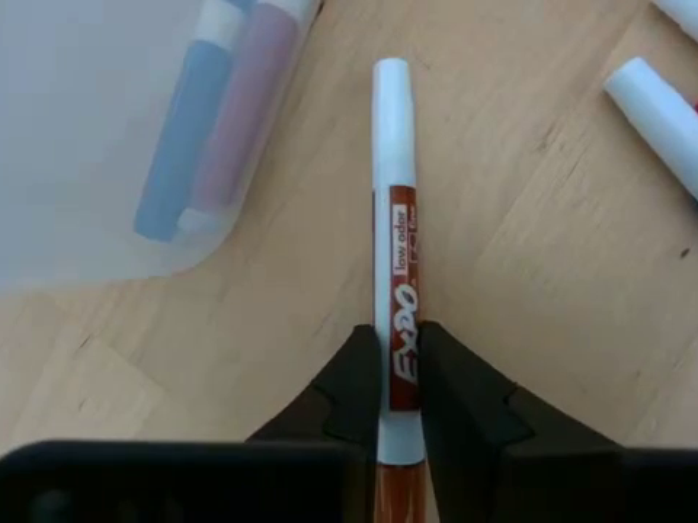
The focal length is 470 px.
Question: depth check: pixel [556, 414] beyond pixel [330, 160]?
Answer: no

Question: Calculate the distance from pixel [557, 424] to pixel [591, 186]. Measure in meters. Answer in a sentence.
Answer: distance from pixel [557, 424] to pixel [591, 186] is roughly 0.056 meters

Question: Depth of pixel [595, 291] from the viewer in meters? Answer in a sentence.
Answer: By my estimate, pixel [595, 291] is 0.097 meters from the camera.

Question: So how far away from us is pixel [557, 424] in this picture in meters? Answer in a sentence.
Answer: Looking through the camera, pixel [557, 424] is about 0.063 meters away.

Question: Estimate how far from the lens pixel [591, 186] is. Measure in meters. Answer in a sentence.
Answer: Relative to the camera, pixel [591, 186] sits at a depth of 0.098 meters.

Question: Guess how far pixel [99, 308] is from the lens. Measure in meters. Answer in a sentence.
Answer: Pixel [99, 308] appears at a camera distance of 0.112 meters.

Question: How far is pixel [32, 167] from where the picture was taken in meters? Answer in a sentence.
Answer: Pixel [32, 167] lies at roughly 0.115 meters from the camera.

